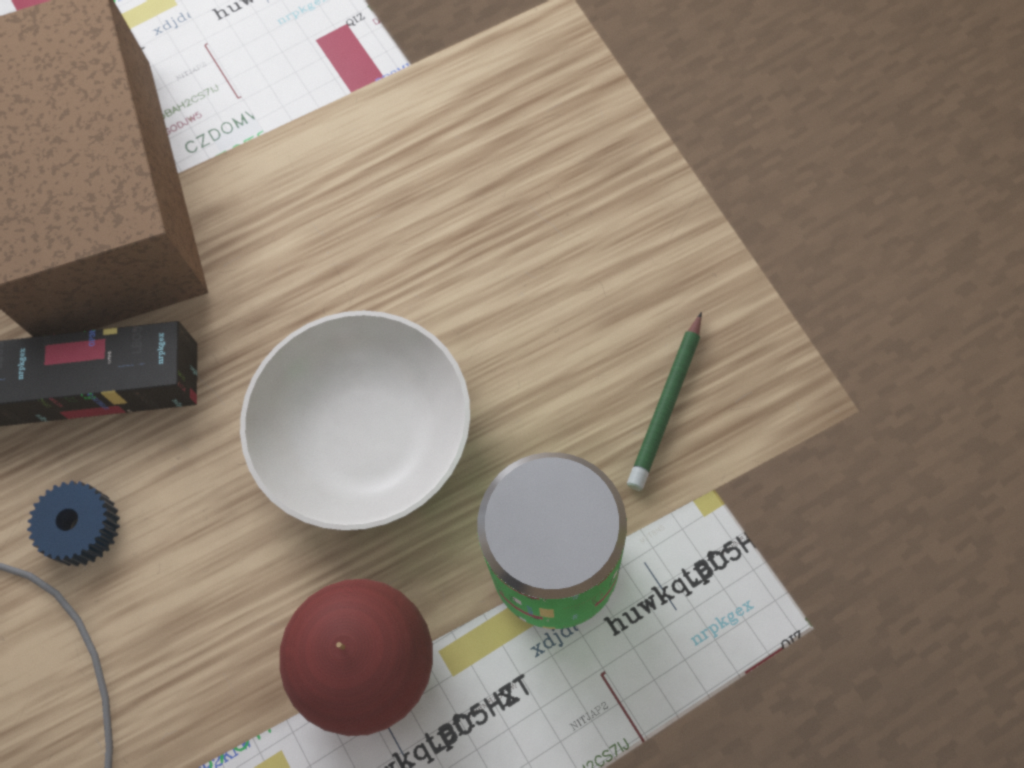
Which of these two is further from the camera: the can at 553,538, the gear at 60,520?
the gear
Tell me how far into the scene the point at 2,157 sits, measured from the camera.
658 millimeters
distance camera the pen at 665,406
655 millimeters
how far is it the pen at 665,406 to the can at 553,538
158 millimeters
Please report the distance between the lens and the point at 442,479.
621 millimeters
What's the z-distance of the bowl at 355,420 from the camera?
669 millimeters
